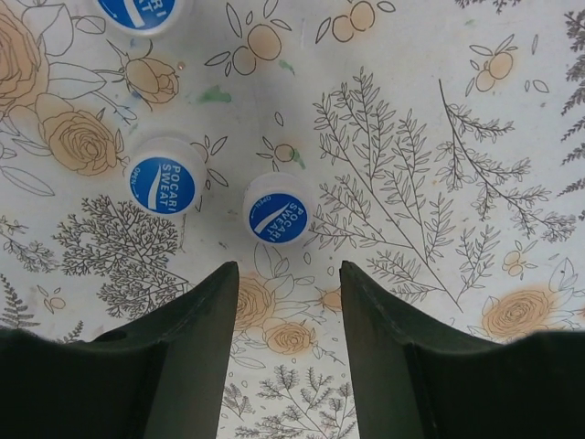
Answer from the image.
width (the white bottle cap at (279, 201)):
0.030 m.
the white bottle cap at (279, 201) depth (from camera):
0.147 m.
